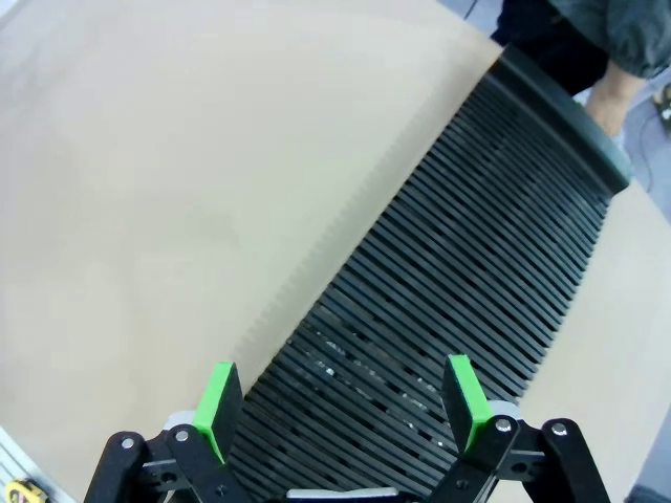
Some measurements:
[request] How far from the camera would you say the point at 156,240 is?
A. 10 centimeters B. 26 centimeters C. 16 centimeters D. 42 centimeters
[reply] B.
[request] How far from the camera would you say the rack located at 450,282 is?
A. 39 centimeters B. 27 centimeters C. 56 centimeters D. 19 centimeters
[reply] B.
[request] How far from the camera would you say the point at 40,299 is?
A. 24 centimeters B. 12 centimeters
[reply] A.
[request] How far from the camera would you say the point at 62,433 is?
A. 22 centimeters B. 41 centimeters
[reply] A.
